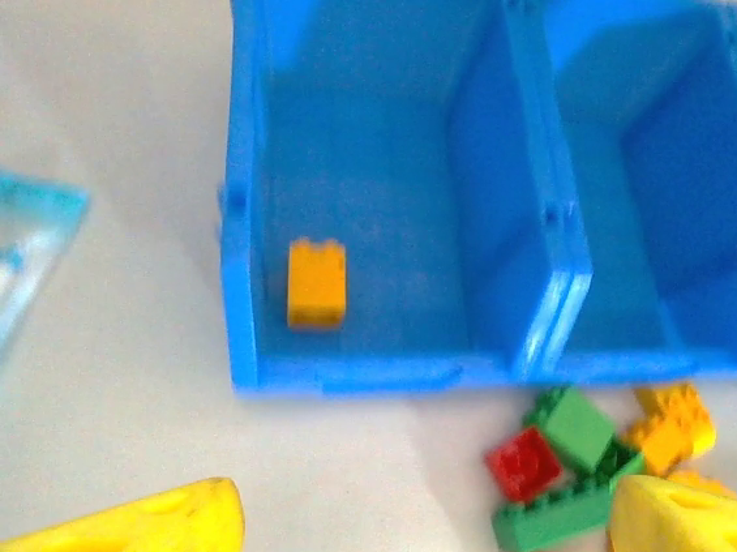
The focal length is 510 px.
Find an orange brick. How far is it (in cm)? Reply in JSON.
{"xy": [316, 281], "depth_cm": 28.2}
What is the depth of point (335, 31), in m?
0.308
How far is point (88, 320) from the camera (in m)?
0.282
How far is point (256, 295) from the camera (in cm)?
23.0
